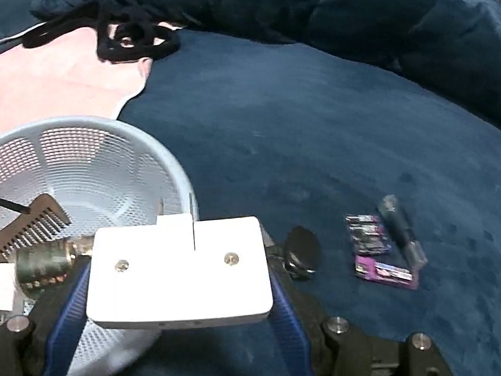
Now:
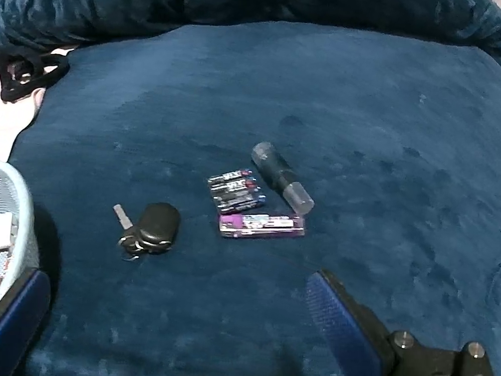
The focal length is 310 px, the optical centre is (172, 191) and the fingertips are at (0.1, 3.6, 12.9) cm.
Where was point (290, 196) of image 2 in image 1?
[410, 252]
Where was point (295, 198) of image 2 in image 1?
[414, 255]
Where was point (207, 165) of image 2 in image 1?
[338, 200]
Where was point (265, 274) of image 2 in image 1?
[385, 318]
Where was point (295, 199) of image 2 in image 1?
[414, 256]
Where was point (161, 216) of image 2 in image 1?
[308, 243]
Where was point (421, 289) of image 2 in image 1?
[481, 353]
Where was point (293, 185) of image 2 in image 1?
[414, 244]
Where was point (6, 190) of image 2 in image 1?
[127, 162]
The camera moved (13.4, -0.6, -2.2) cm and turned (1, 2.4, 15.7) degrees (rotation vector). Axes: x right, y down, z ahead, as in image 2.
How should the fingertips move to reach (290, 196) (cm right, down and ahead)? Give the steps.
Match in image 1: (410, 252)
Lens distortion: too large to triangulate
Estimated depth ≈ 28.0 cm
Right of the camera ≈ 11.2 cm
Down from the camera ≈ 0.5 cm
Offset = (right, down, depth) - fingertips = (11.2, 0.5, 28.0) - (0.1, 3.6, 12.9) = (11.1, -3.1, 15.1) cm
Between the fingers? no
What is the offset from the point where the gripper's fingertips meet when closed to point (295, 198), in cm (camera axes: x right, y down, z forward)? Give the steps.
Match in image 1: (414, 255)
Lens distortion: too large to triangulate
Estimated depth ≈ 27.6 cm
Right of the camera ≈ 11.6 cm
Down from the camera ≈ 0.7 cm
Offset = (right, down, depth) - fingertips = (11.6, 0.7, 27.6) - (0.1, 3.6, 12.9) = (11.5, -2.9, 14.7) cm
Between the fingers? no
